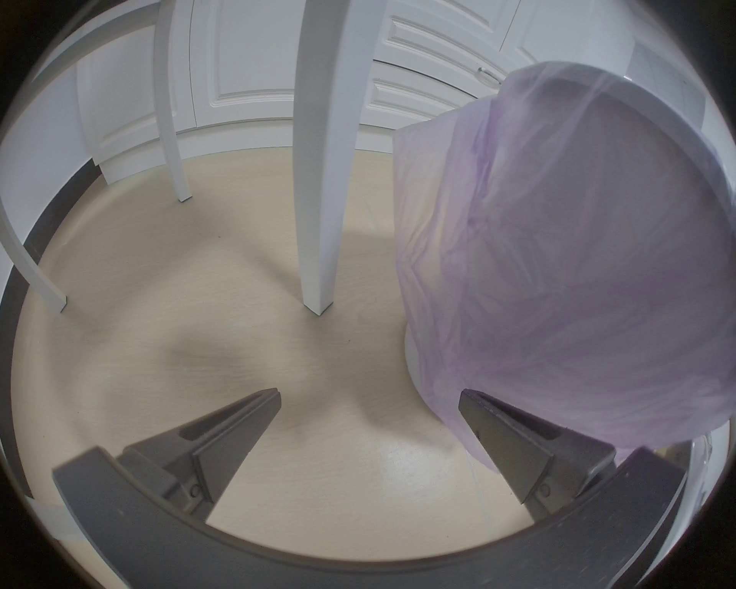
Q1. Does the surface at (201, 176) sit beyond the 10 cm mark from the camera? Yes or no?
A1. Yes

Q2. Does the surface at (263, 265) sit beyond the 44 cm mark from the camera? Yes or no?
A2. No

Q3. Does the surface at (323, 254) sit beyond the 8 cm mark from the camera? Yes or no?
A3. Yes

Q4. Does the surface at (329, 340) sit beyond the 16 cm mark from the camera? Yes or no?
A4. Yes

